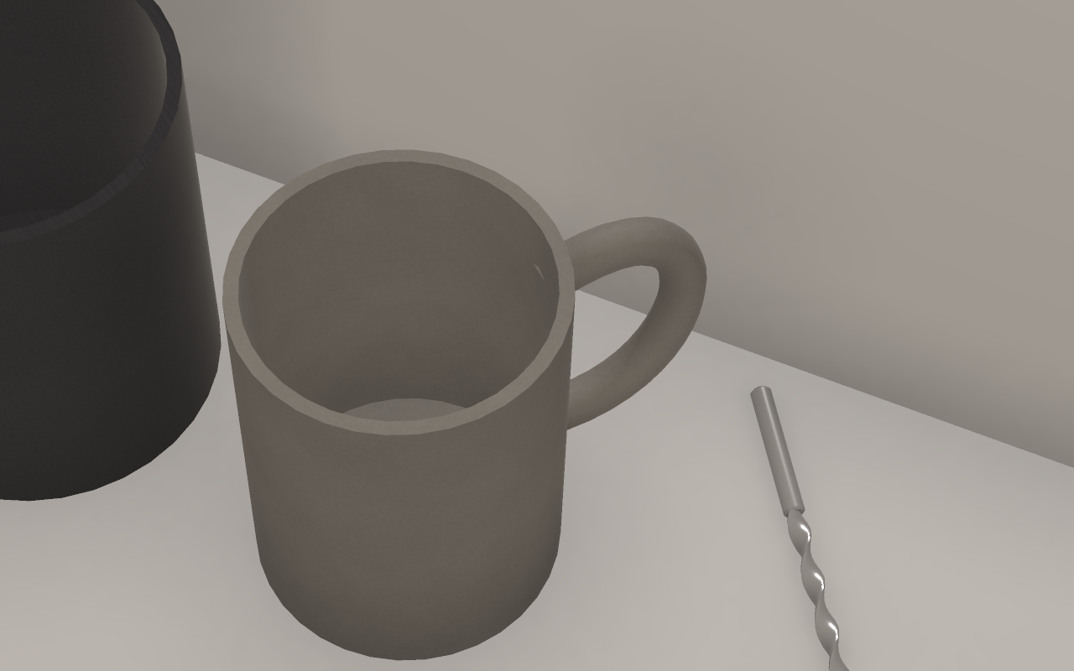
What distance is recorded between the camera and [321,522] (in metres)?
0.475

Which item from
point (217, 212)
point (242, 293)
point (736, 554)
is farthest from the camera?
point (217, 212)

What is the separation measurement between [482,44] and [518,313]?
59 millimetres

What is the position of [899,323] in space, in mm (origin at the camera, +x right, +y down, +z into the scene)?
(79, -3, 531)

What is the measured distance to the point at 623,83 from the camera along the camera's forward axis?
0.506 metres

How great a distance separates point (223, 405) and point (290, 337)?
50 millimetres

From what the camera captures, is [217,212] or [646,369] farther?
[217,212]

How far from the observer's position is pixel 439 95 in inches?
21.06

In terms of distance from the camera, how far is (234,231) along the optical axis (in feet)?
1.899

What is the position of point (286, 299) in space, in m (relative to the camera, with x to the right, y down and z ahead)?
(-0.051, -0.007, 0.496)

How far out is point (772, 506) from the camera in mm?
539

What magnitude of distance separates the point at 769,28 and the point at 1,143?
0.186 m

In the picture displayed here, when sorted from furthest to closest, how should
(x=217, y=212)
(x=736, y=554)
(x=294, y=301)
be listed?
(x=217, y=212)
(x=736, y=554)
(x=294, y=301)

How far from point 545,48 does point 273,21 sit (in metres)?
0.068

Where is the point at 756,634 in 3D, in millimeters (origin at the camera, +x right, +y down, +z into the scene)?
(47, 64, 521)

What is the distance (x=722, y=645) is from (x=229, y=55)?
0.174m

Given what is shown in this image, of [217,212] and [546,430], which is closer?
[546,430]

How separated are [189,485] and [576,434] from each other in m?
0.087

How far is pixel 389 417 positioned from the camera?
545 mm

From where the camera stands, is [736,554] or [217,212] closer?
[736,554]

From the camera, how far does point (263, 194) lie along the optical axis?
58.5 centimetres

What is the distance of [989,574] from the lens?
53.0cm

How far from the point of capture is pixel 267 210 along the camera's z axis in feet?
1.544
